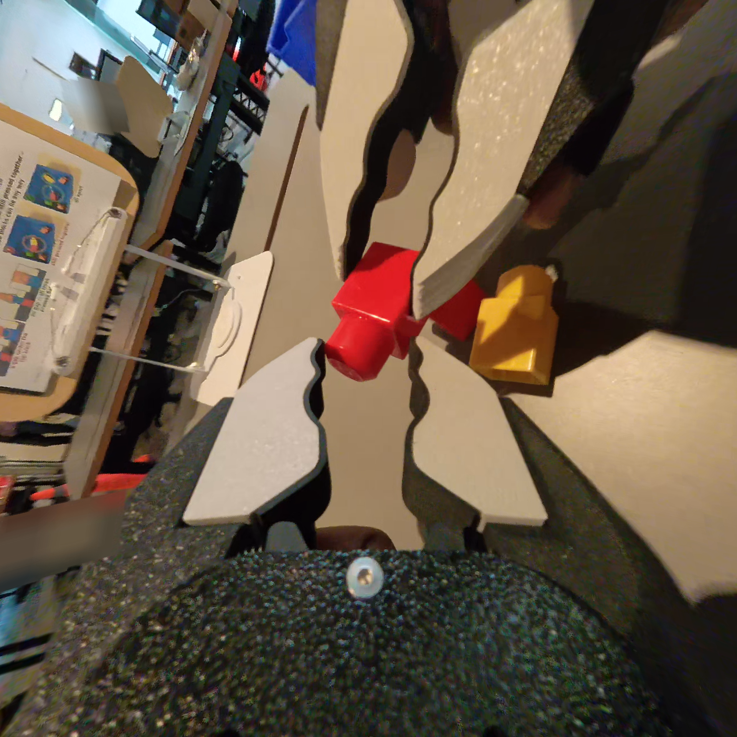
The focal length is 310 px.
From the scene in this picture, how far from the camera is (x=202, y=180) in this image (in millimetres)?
1563

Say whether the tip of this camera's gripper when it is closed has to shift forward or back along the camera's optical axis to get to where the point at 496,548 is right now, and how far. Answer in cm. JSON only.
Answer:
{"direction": "back", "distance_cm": 8.5}

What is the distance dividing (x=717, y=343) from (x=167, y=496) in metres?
0.200

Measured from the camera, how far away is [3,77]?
14.685 feet

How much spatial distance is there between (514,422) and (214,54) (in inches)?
89.01

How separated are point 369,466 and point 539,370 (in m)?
0.134

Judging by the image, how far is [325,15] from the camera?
0.331 ft

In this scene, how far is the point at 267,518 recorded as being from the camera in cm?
6.3

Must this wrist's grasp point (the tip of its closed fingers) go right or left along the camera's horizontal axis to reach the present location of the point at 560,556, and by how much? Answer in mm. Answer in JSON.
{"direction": "right", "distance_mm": 36}

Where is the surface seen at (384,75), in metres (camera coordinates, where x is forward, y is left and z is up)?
(0.098, -0.005, 0.093)

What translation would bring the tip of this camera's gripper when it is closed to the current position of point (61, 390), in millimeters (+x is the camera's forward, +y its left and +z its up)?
(223, 364, -36)

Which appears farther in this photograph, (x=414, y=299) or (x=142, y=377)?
(x=142, y=377)

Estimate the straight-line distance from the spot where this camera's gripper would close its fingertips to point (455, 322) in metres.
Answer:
0.072

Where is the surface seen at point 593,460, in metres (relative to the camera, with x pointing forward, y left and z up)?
(0.144, -0.105, -0.043)

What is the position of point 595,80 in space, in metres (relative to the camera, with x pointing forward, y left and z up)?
(0.074, -0.054, 0.069)

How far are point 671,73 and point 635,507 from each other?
219 mm

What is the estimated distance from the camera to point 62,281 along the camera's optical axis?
0.366m

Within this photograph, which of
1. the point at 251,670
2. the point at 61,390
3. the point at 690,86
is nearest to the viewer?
the point at 251,670

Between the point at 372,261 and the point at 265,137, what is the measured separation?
24.45 inches

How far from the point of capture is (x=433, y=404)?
0.092m

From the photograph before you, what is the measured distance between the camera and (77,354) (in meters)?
0.367

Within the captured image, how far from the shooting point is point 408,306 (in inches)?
4.87

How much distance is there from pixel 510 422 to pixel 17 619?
699.0cm

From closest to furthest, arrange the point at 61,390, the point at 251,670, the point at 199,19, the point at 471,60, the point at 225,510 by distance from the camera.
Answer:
1. the point at 251,670
2. the point at 225,510
3. the point at 471,60
4. the point at 61,390
5. the point at 199,19

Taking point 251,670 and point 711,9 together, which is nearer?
point 251,670

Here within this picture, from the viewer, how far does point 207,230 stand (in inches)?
76.98

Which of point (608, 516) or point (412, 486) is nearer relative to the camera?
point (412, 486)
